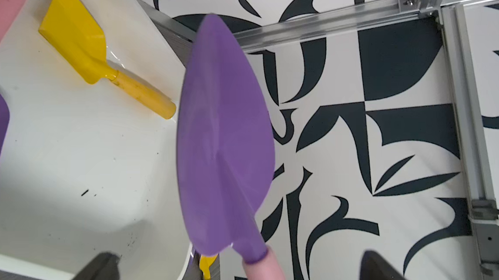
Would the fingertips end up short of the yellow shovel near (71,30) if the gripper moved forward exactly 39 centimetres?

No.

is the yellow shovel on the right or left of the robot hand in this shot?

Left.

